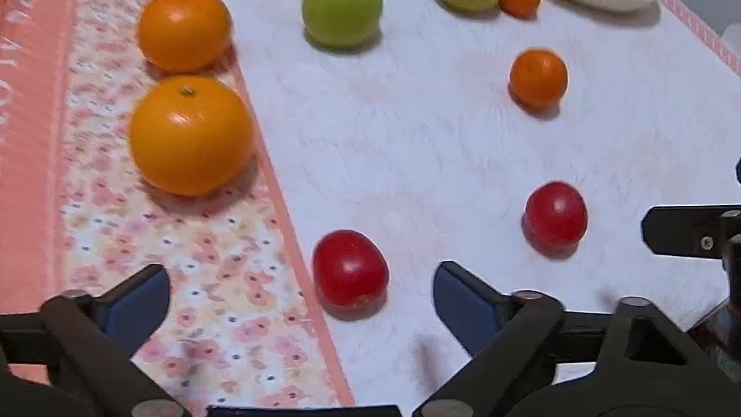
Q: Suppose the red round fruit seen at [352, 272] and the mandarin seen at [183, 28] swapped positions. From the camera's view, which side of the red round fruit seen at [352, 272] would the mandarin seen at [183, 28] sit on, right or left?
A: Right.
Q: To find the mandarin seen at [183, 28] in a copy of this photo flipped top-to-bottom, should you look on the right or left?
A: Left.
